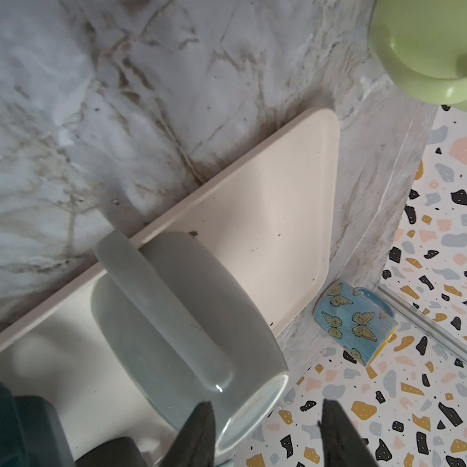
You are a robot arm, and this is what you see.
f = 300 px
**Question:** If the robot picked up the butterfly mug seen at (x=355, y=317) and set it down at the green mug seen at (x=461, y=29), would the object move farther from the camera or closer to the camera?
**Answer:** closer

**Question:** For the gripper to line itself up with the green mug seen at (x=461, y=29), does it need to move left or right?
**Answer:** right

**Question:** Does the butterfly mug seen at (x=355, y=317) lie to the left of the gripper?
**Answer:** no

